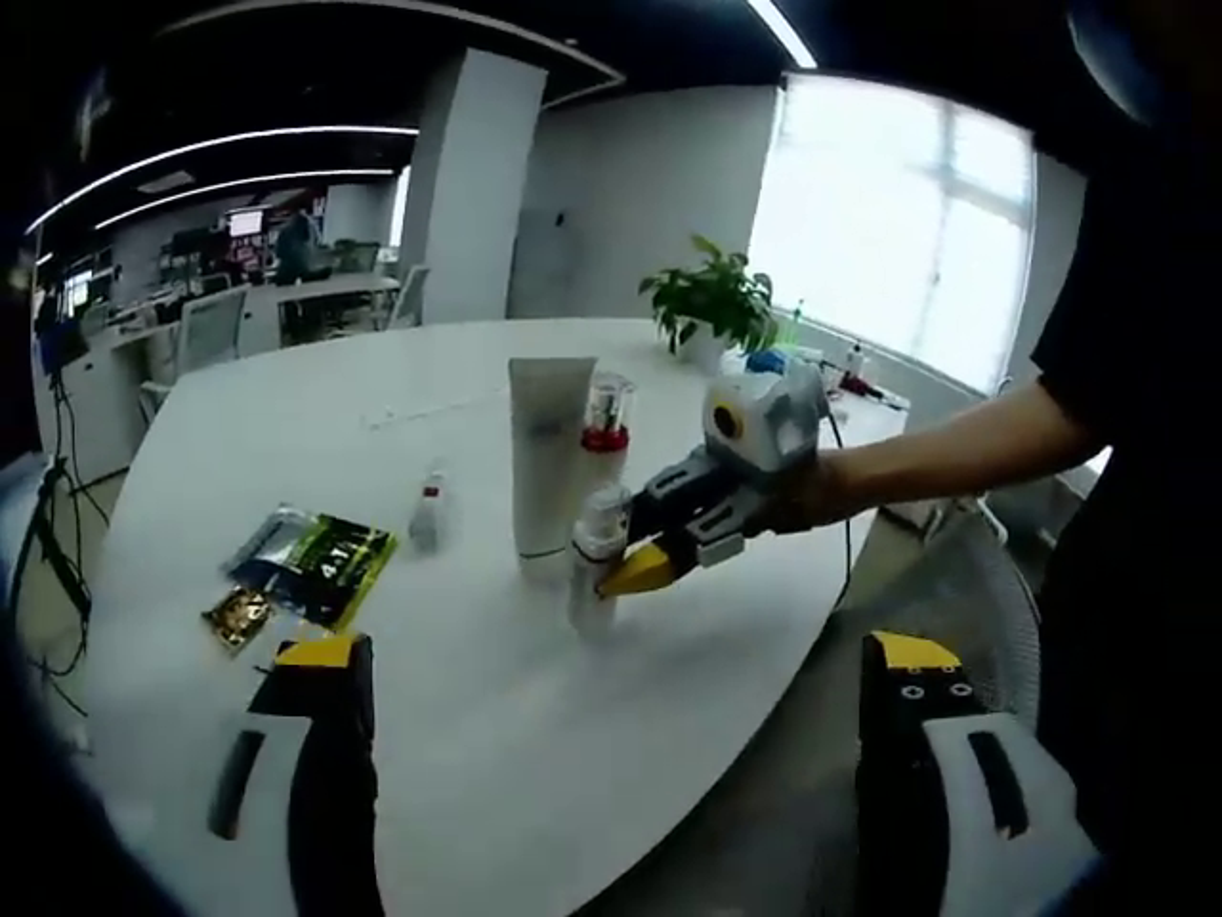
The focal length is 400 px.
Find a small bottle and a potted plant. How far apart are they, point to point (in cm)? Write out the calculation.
Small bottle: at (600, 533), depth ≈ 24.0 cm
Potted plant: at (711, 306), depth ≈ 97.6 cm
Offset across the image ≈ 50.2 cm
Depth offset = 97.6 - 24.0 = 73.6 cm
Total distance = √(offset across the image² + depth offset²) = √(50.2² + 73.6²) = 89.1 cm
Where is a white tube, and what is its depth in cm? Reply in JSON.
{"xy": [548, 390], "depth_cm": 25.0}
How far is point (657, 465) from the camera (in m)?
0.544
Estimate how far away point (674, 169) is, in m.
2.354
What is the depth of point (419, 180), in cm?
224.7
